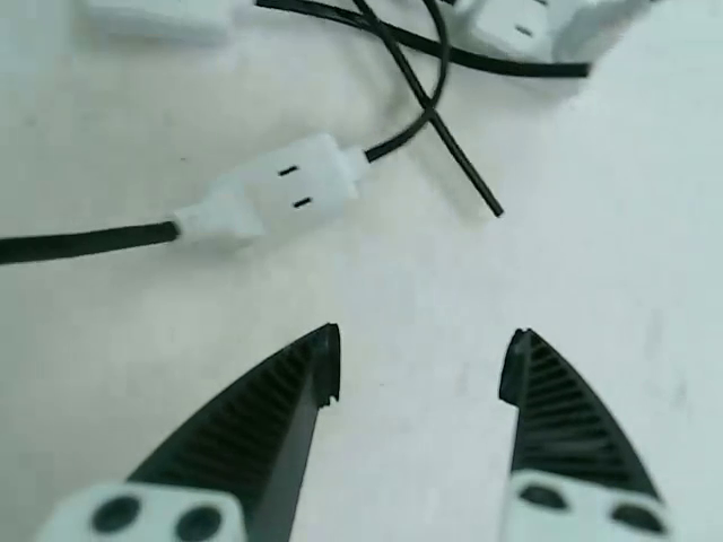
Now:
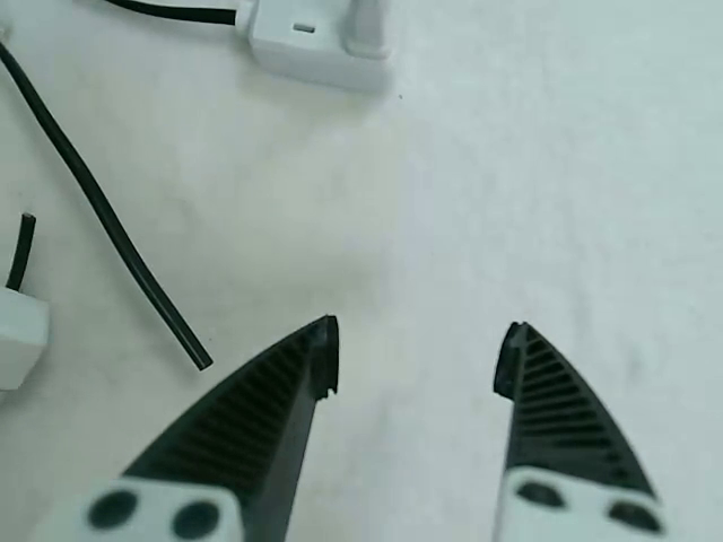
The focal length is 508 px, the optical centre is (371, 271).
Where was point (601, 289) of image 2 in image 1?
[681, 322]
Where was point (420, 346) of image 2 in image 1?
[516, 322]
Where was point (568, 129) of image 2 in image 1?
[706, 175]
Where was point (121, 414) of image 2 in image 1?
[245, 302]
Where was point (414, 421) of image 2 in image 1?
[489, 382]
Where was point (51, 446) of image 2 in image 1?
[176, 311]
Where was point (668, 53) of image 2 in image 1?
out of view
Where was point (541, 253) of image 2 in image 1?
[644, 276]
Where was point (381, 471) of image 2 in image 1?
[449, 414]
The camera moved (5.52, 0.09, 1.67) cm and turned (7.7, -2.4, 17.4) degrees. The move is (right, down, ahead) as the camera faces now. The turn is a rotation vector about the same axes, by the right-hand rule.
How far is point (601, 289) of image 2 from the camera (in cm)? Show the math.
In image 1: (681, 322)
Lens distortion: small
Corrected for the turn = (681, 322) rotated by (-7.7, 2.4, -17.4) degrees = (726, 290)
Parallax in x = 726 − 601 = 125 px
Pixels from centre = 726 − 371 = 355 px
Depth = (focal length × move right − pixels from centre × move ahead) ÷ parallax = (508 × 5.52 − 355 × 1.67) ÷ 125 = (2804.16 − 592.85) ÷ 125 = 2211.31 ÷ 125 = 17.7 cm
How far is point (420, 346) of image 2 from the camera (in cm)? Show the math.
In image 1: (516, 322)
Lens distortion: small
Corrected for the turn = (516, 322) rotated by (-7.7, 2.4, -17.4) degrees = (561, 341)
Parallax in x = 561 − 420 = 141 px
Pixels from centre = 561 − 371 = 190 px
Depth = (focal length × move right − pixels from centre × move ahead) ÷ parallax = (508 × 5.52 − 190 × 1.67) ÷ 141 = (2804.16 − 317.3) ÷ 141 = 2486.86 ÷ 141 = 17.6 cm
